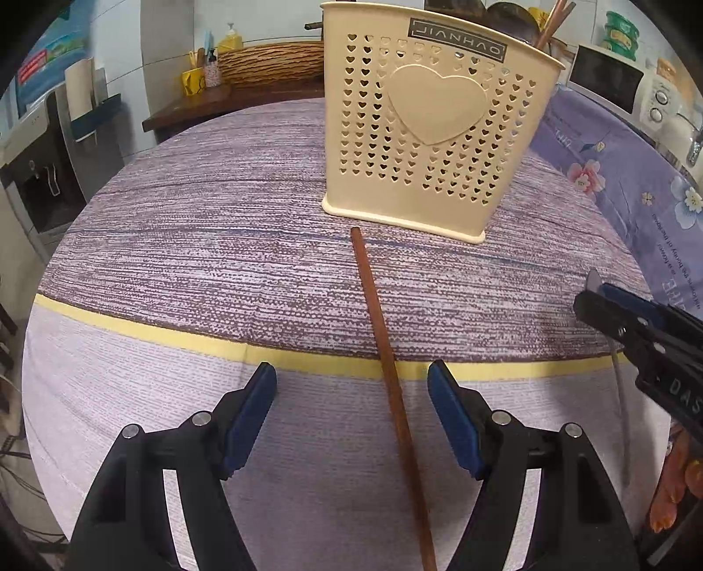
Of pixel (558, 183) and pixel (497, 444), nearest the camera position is pixel (497, 444).
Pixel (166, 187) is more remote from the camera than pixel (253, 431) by 138 mm.
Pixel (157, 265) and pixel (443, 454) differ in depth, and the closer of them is pixel (443, 454).
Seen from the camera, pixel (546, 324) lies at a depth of 153 mm.
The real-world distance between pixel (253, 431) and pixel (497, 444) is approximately 82 mm.
